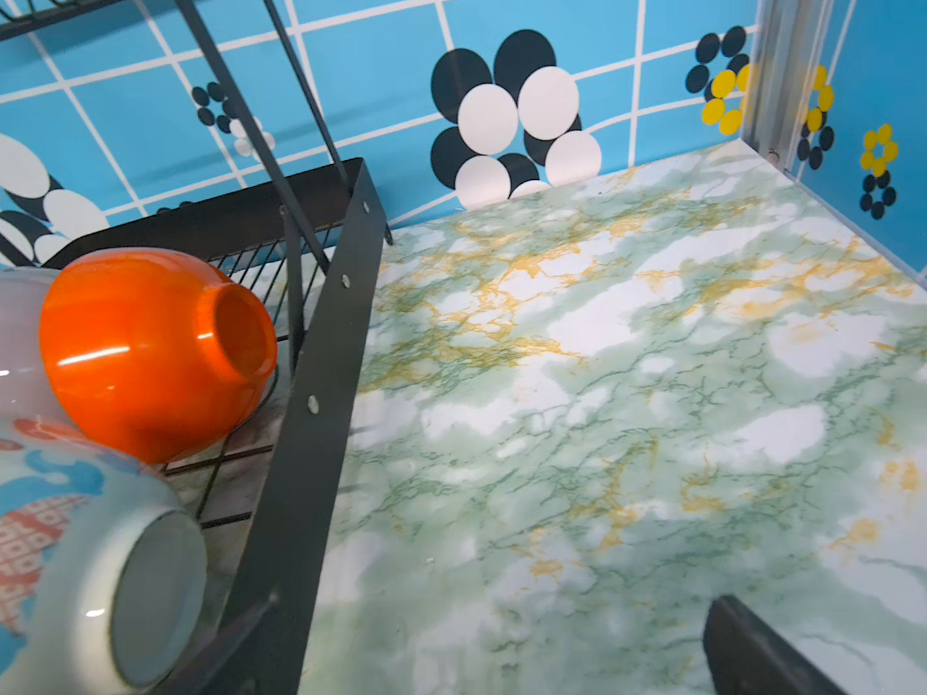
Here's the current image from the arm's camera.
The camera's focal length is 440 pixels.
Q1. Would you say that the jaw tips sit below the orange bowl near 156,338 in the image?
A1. Yes.

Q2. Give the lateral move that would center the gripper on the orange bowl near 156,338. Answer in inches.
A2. 5.8 to the left

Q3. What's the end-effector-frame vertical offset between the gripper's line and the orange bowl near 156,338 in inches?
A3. 0.6 up

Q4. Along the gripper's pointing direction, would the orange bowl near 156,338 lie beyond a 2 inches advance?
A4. Yes.

